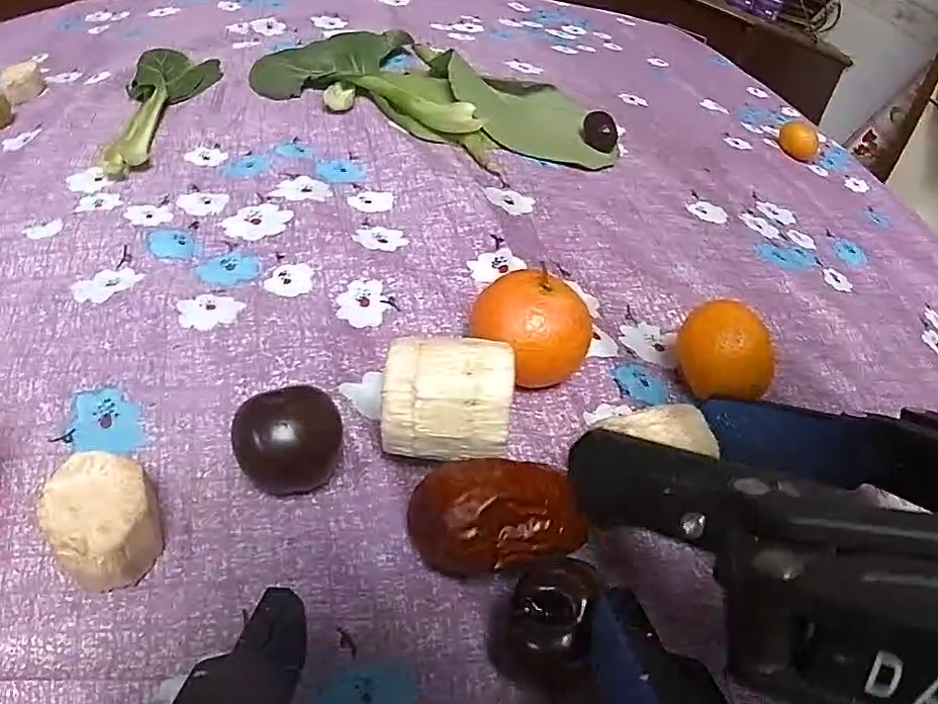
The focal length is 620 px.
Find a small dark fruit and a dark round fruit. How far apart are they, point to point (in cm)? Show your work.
Small dark fruit: at (539, 640), depth ≈ 12.0 cm
Dark round fruit: at (286, 435), depth ≈ 14.4 cm
Difference across the image ≈ 7.0 cm
Depth difference = 14.4 − 12.0 = 2.4 cm
Distance = √(difference across the image² + depth difference²) = √(7.0² + 2.4²) = 7.4 cm
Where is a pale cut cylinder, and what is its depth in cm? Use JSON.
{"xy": [95, 508], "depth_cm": 12.5}
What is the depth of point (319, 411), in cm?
14.9
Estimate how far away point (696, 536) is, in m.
0.111
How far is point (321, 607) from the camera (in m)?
0.137
